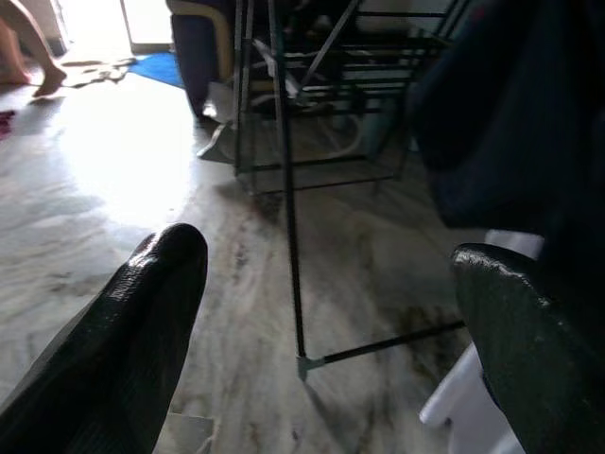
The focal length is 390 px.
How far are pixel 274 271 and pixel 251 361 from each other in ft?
0.842

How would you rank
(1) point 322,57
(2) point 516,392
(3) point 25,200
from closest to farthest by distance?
1. (2) point 516,392
2. (1) point 322,57
3. (3) point 25,200

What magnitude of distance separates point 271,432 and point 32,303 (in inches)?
25.13

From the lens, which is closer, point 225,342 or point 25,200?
point 225,342

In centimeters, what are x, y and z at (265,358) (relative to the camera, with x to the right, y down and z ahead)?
(-8.5, 28.7, 82.9)

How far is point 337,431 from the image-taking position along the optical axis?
2.397 feet

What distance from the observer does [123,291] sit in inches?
2.61

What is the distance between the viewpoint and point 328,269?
102.9cm

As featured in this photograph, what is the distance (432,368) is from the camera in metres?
0.838

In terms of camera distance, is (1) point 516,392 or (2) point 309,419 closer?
(1) point 516,392

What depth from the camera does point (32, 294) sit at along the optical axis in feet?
2.978

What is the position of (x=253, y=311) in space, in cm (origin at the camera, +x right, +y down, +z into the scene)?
(-12.1, 20.3, 91.3)

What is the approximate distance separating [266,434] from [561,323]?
2.505 feet

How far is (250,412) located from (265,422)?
3.3cm

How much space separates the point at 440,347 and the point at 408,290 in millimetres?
165

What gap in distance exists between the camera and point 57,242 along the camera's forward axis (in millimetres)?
1033

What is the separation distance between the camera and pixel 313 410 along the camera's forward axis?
756mm

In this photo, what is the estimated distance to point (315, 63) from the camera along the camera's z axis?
0.577 metres

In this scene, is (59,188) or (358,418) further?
(59,188)

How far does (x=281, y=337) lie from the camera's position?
2.851 feet

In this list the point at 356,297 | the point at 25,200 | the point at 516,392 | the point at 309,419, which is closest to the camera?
the point at 516,392

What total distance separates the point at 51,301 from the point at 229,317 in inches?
16.70

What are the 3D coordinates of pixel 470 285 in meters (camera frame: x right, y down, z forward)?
(0.041, 0.014, 0.093)
